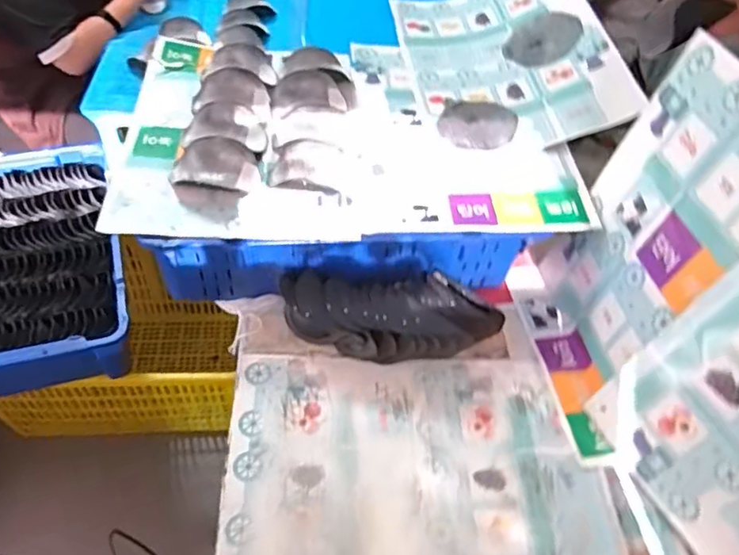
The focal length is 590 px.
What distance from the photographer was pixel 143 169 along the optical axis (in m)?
0.975

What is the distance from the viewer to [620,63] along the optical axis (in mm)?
1135

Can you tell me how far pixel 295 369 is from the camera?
0.936 metres

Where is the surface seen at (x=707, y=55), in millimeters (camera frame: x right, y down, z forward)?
(449, -295, 807)

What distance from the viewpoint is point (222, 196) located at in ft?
3.077

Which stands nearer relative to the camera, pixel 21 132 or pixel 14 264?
pixel 14 264

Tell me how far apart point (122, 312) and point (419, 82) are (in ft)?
2.583

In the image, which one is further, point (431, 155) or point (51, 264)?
point (51, 264)

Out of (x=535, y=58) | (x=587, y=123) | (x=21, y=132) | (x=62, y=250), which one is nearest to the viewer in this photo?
(x=587, y=123)

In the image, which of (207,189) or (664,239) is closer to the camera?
(664,239)

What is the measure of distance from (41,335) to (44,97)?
764 mm

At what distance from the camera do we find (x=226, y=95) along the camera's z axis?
110.1 cm

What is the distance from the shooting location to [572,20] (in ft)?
4.073

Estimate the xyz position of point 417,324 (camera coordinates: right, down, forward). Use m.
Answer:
(0.071, 0.071, 0.894)

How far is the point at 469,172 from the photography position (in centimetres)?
104.8

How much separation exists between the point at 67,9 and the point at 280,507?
4.614ft

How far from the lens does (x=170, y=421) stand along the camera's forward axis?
5.416 ft

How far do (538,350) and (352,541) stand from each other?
451 mm

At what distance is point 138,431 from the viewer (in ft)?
5.365

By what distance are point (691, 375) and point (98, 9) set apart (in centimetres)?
158.8

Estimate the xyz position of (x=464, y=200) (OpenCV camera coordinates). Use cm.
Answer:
(15.8, -12.8, 100.0)

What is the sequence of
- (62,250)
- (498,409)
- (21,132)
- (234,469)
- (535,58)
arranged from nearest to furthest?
(234,469)
(498,409)
(535,58)
(62,250)
(21,132)

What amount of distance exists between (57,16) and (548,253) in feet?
4.483
